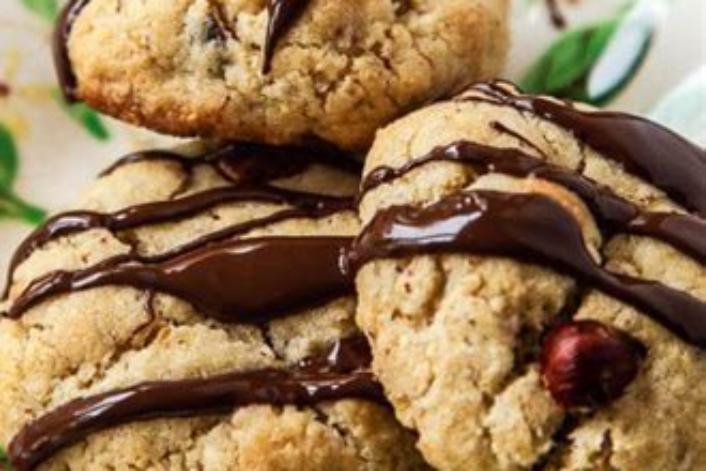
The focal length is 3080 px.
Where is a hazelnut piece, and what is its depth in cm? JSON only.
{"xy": [589, 362], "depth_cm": 39.3}
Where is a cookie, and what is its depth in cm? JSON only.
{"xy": [283, 20], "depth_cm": 42.9}
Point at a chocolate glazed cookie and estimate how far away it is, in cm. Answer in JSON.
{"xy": [204, 360], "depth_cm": 41.6}
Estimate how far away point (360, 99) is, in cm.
43.1
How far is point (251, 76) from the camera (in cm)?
43.1
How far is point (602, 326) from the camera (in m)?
0.40
